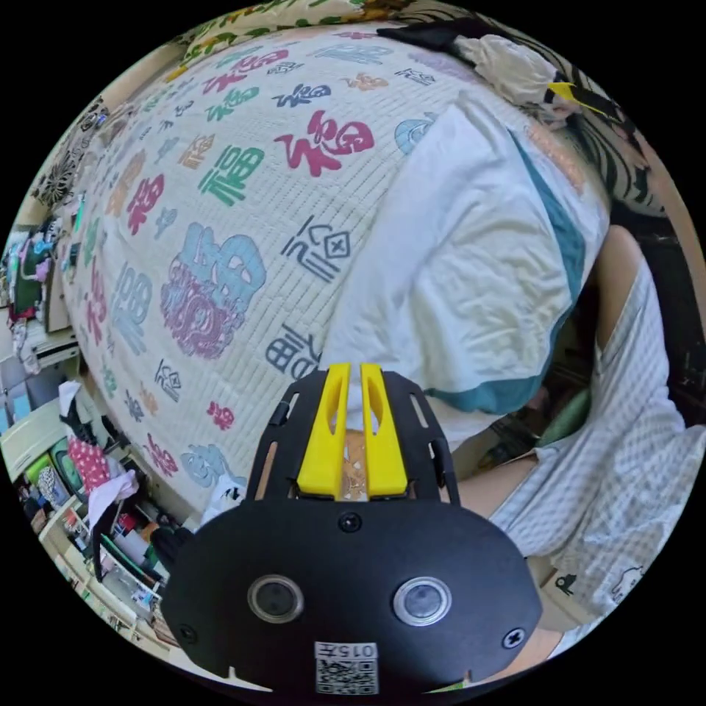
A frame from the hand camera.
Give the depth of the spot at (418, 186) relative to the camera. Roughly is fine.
approximately 19 centimeters

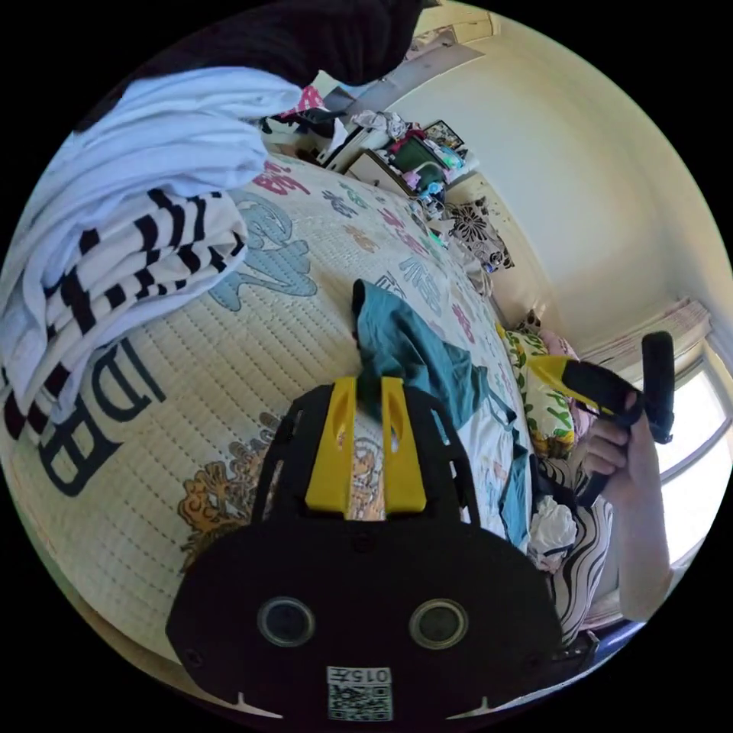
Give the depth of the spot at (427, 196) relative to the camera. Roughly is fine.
approximately 122 centimeters

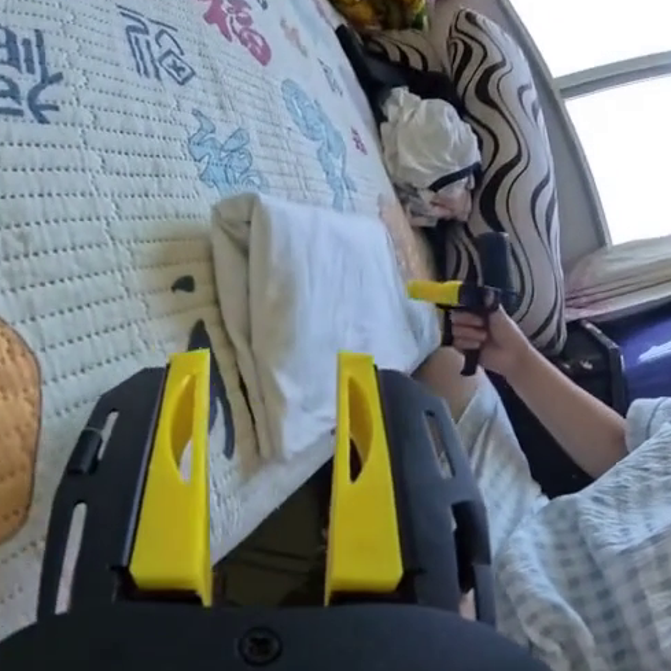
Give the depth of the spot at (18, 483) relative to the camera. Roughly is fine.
approximately 10 centimeters

